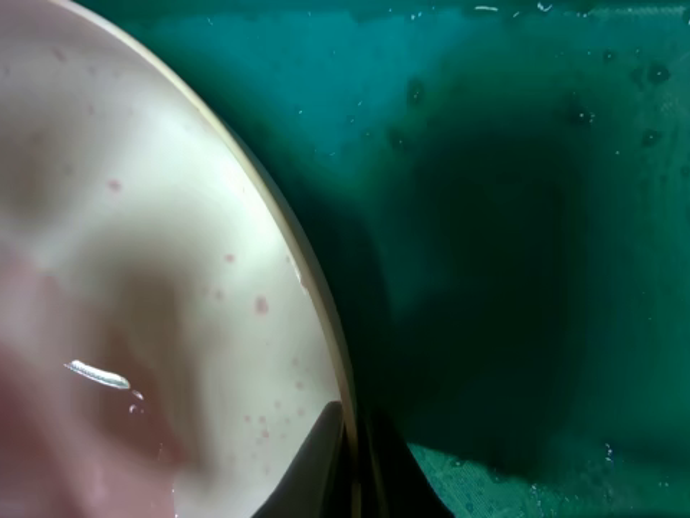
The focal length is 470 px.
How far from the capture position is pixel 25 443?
0.148 metres

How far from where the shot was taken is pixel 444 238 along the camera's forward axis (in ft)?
0.295

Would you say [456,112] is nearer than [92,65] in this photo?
Yes

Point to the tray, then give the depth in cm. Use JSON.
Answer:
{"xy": [588, 216], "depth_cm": 8.0}

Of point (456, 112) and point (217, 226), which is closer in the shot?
point (456, 112)

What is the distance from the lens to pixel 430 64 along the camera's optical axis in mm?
85

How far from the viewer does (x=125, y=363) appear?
12.6 cm

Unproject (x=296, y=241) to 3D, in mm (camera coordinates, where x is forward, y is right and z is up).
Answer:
(100, -10, 4)

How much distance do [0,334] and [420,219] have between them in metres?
0.136

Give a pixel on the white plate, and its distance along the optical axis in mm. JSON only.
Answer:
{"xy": [115, 245], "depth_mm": 121}

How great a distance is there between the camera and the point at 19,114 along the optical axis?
12.5 centimetres

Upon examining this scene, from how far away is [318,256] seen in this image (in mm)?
101

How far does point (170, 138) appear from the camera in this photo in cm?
10.9

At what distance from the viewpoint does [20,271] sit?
0.137 m

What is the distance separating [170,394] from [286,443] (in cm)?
3.5

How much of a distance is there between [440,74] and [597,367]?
0.061m

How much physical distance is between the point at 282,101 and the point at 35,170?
0.077 meters

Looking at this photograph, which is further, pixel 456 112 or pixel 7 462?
pixel 7 462

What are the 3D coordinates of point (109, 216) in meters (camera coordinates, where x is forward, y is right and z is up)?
(0.120, -0.060, 0.011)
